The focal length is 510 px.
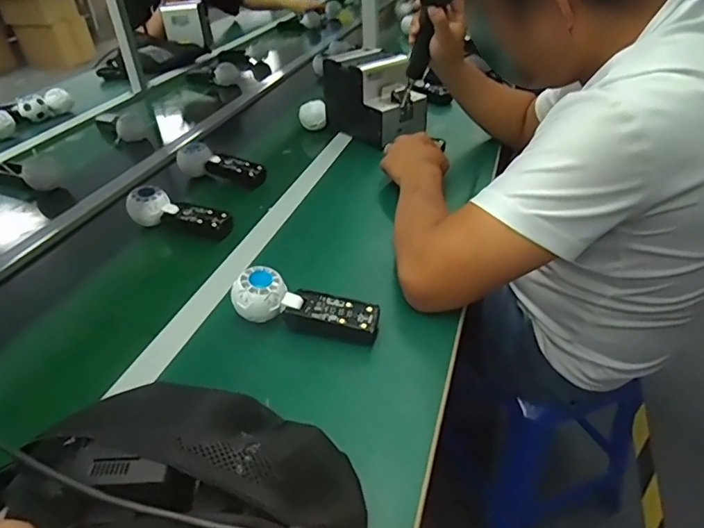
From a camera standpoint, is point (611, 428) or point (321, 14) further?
point (321, 14)

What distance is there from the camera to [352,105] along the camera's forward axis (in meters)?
1.021

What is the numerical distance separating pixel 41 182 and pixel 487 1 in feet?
2.725

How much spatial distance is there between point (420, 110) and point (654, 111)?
1.826 ft

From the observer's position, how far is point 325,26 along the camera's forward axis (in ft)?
7.537

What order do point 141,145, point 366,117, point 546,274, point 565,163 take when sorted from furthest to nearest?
point 141,145, point 366,117, point 546,274, point 565,163

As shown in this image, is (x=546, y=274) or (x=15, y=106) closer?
(x=546, y=274)

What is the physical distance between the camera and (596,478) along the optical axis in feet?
3.710

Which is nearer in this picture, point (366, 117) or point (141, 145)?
point (366, 117)

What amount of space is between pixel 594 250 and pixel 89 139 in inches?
43.05

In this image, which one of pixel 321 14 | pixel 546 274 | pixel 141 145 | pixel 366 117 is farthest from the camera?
pixel 321 14

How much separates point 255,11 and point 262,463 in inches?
95.01

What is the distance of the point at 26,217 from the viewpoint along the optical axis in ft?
3.691

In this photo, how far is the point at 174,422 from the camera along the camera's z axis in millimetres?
406

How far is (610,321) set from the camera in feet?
2.276

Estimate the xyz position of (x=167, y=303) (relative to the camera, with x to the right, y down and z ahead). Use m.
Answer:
(-0.347, 0.074, 0.954)

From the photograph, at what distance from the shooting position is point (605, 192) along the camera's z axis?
1.698ft

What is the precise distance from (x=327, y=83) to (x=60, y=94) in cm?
73.9

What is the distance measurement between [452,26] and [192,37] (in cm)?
120.4

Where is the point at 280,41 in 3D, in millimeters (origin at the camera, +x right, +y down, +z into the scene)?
(-304, -941, 2143)

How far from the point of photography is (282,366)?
0.559 meters

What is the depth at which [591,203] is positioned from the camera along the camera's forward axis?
522mm

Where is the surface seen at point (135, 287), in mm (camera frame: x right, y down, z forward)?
(-408, 44, 953)
